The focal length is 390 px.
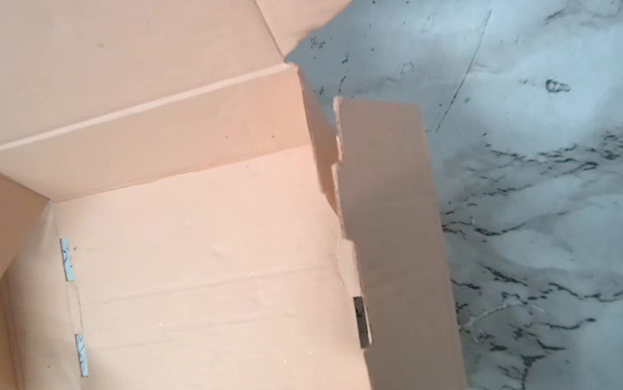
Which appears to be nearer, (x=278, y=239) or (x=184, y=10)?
(x=184, y=10)

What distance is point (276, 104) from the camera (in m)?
0.144

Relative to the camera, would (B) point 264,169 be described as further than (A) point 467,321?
Yes

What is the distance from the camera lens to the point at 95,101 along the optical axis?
143 millimetres

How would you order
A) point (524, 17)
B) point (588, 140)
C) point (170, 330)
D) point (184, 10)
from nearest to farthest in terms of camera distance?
1. point (184, 10)
2. point (588, 140)
3. point (524, 17)
4. point (170, 330)

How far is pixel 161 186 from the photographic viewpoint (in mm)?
199

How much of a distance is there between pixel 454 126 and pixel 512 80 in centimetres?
2.9

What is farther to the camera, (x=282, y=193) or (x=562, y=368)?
(x=282, y=193)

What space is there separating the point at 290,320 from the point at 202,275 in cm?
4.8

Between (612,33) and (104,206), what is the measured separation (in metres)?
0.238

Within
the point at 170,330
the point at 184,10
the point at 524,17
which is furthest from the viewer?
the point at 170,330

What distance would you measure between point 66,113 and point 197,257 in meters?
0.076

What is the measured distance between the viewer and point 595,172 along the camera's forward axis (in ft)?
0.430

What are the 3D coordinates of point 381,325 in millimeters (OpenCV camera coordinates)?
(19, 32, 101)

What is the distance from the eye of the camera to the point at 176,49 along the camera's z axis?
4.66 inches

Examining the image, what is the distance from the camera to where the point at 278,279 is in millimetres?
178

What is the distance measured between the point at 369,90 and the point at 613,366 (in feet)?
0.477

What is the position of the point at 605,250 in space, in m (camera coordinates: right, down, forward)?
(0.101, 0.018, 0.124)

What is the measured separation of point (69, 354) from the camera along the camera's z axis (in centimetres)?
22.1

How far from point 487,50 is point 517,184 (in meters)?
0.058

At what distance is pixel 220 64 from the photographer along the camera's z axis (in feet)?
0.405

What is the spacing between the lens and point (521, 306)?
0.135 metres

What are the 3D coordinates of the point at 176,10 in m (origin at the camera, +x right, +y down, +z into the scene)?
(-0.033, -0.043, 0.105)
